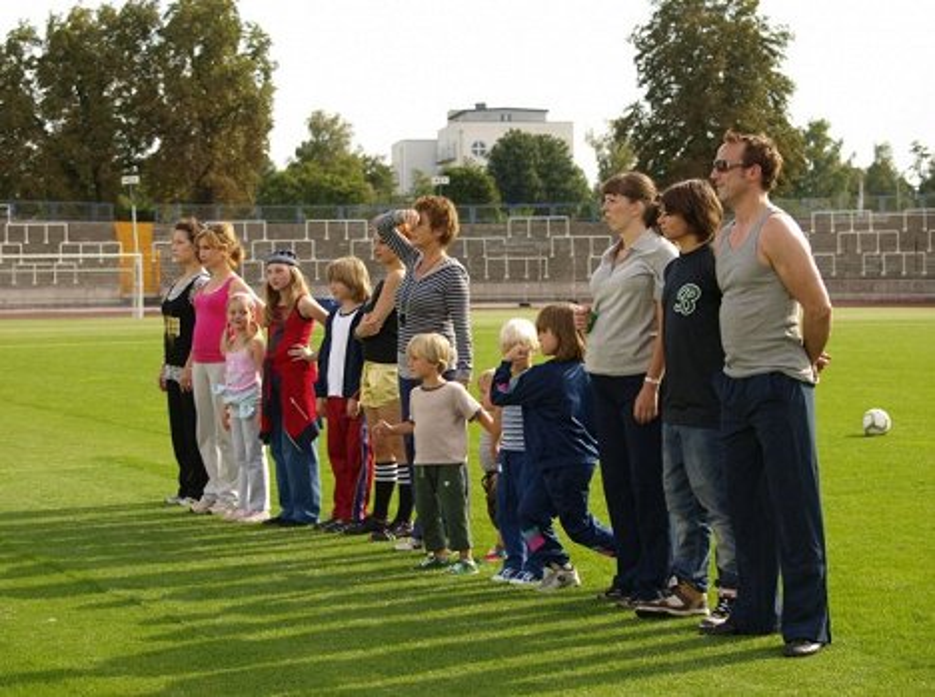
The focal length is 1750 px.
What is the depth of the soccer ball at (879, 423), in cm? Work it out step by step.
Edge pixels: (862, 422), (892, 422)
True size ≈ 28.5 cm
Size in pixels = 892 - 862 = 30 px
Depth = focal length * true size / size in pixels = 1750 * 28.5 / 30 = 1662.5 cm
